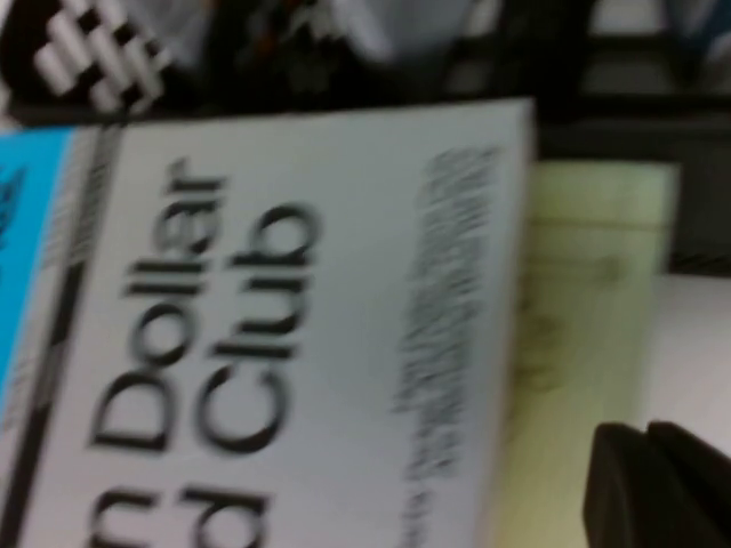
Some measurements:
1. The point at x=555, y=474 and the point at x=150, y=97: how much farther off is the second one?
12.4 centimeters
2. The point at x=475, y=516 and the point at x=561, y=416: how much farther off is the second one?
2.3 centimeters
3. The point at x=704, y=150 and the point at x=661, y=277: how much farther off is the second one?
7.9 centimeters
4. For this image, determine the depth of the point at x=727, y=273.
23.2 centimeters
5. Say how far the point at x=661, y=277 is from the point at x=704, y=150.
8.8 centimeters
